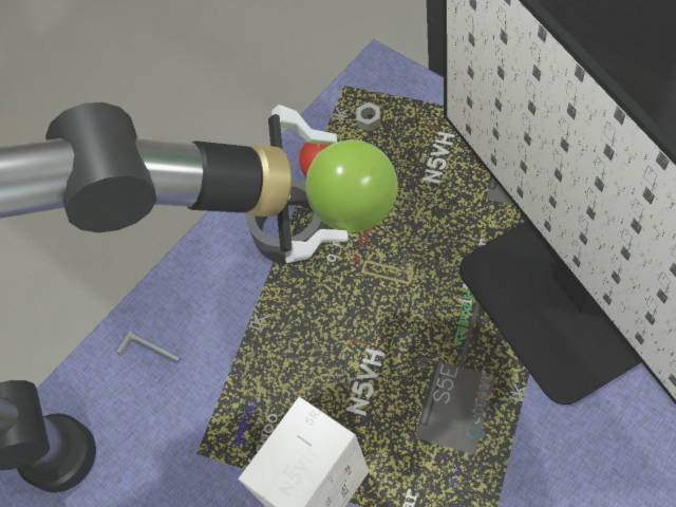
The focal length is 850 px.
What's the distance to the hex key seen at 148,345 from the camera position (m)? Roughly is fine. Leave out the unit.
1.0
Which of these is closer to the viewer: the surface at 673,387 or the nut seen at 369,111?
surface at 673,387
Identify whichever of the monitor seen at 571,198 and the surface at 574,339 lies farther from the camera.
surface at 574,339
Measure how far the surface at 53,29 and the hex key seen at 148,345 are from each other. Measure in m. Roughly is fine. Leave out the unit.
1.7
